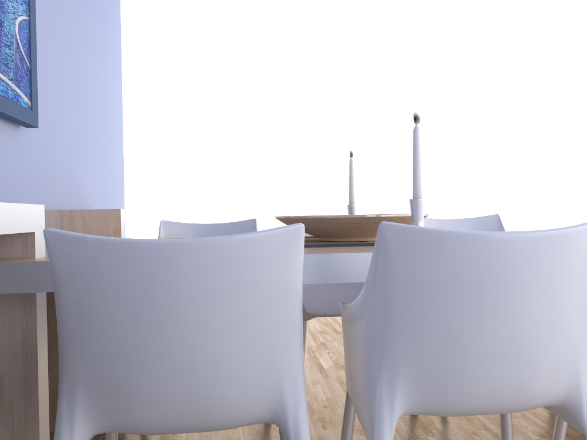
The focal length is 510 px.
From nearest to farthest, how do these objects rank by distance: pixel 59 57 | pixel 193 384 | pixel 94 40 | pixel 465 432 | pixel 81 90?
pixel 193 384, pixel 465 432, pixel 59 57, pixel 81 90, pixel 94 40

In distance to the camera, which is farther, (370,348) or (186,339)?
(370,348)

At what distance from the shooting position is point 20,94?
1.99 metres

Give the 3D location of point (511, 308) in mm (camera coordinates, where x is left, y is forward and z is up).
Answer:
(-382, 893, -156)

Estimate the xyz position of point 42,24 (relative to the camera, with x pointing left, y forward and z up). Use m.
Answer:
(1.19, 2.41, 0.93)

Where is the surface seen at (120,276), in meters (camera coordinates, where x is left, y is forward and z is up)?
(0.28, 0.82, -0.09)

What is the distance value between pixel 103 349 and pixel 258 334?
0.85ft

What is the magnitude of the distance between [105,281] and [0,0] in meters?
1.55

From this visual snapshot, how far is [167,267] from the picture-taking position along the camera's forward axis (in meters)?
0.81

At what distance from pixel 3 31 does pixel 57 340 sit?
116 centimetres

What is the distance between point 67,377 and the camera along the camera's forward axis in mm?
885

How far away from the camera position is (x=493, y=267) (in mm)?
876

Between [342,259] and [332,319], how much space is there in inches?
111

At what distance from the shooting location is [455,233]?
0.87 metres

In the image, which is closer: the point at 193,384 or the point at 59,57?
the point at 193,384

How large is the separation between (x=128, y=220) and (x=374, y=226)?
1.10 meters

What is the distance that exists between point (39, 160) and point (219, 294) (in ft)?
6.18

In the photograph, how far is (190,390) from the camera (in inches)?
34.2

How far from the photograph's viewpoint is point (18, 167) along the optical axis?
6.96 ft

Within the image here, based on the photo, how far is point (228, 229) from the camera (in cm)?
239

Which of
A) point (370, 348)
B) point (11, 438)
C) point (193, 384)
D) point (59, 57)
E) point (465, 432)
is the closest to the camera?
point (193, 384)

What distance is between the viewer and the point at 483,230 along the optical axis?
98.1 inches

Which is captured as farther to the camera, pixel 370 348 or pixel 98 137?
pixel 98 137
